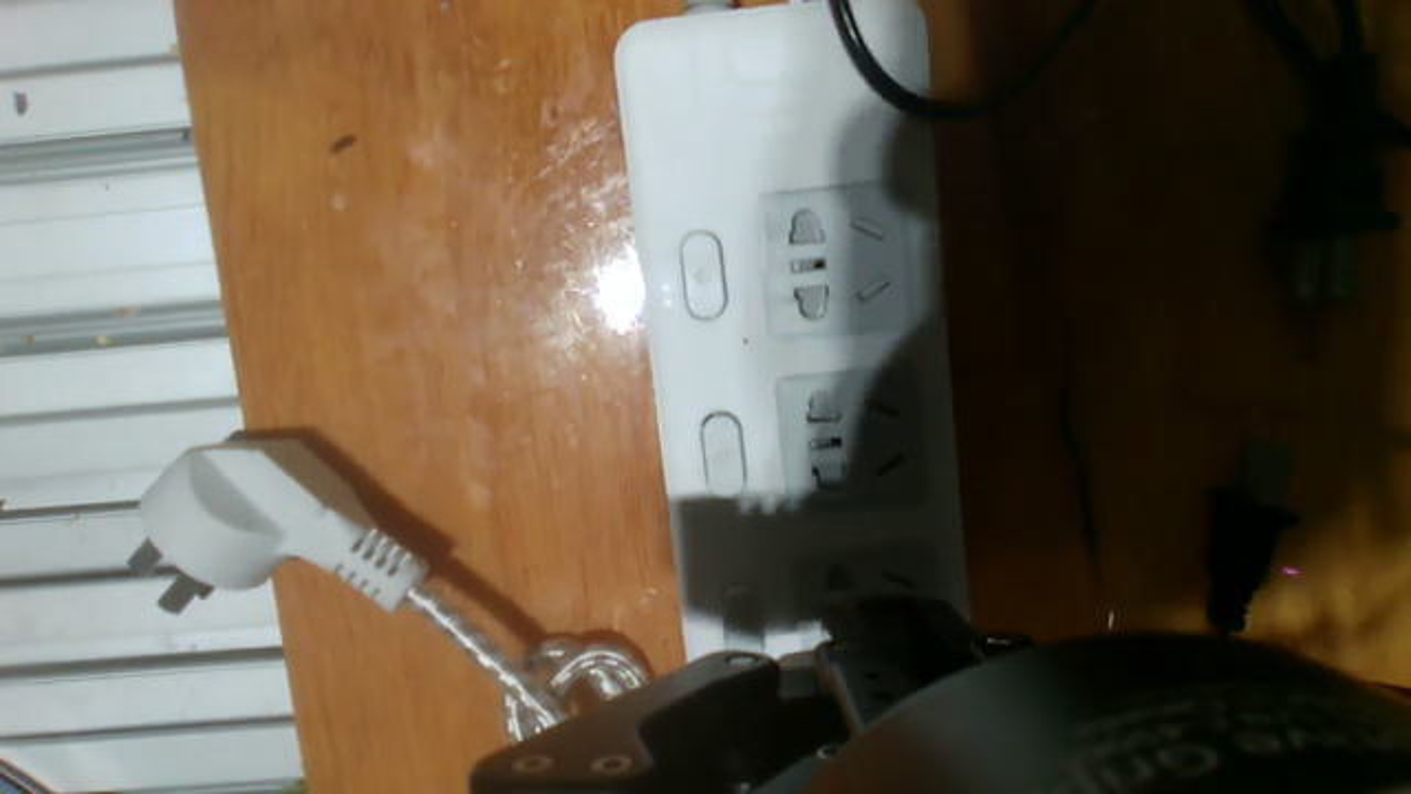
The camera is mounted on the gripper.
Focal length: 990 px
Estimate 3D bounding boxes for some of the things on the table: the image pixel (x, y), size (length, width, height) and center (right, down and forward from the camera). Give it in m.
1. white power plug: [232, 514]; [0.063, 0.041, 0.037]; [-0.103, 0.030, 0.255] m

